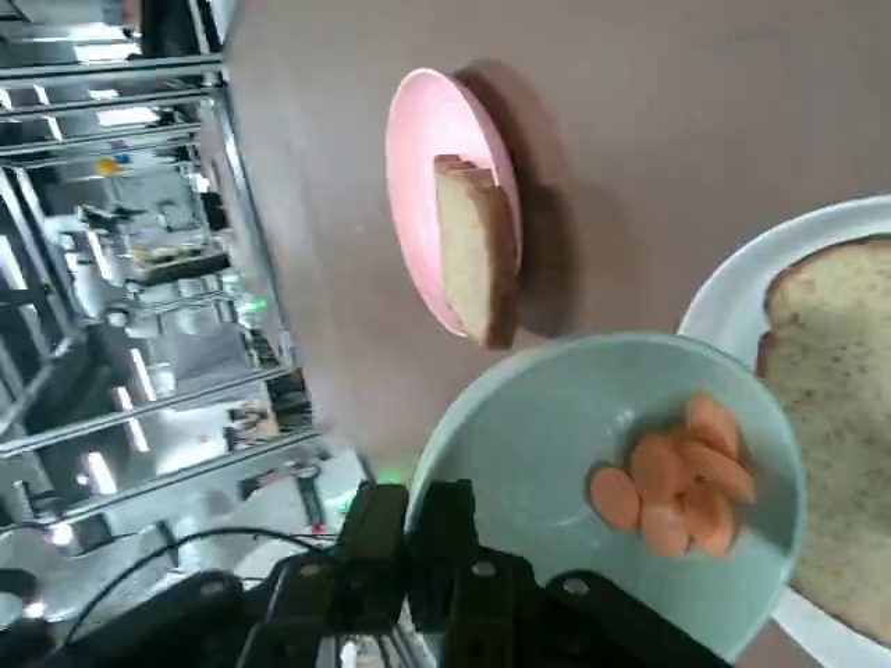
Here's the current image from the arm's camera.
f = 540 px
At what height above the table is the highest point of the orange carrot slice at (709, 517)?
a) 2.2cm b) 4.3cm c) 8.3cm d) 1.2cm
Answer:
c) 8.3cm
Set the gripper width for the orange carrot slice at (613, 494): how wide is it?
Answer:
1.6cm.
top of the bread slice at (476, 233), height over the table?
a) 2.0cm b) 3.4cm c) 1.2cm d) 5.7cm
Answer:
d) 5.7cm
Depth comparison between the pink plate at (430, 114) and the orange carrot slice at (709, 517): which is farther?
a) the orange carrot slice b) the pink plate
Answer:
b) the pink plate
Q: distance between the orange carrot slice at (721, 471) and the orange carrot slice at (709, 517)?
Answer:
1.5cm.
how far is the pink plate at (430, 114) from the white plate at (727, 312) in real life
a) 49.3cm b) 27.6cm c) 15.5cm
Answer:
b) 27.6cm
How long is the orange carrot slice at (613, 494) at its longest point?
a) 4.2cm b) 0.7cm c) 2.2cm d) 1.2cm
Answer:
c) 2.2cm
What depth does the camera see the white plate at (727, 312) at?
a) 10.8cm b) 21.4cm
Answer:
b) 21.4cm
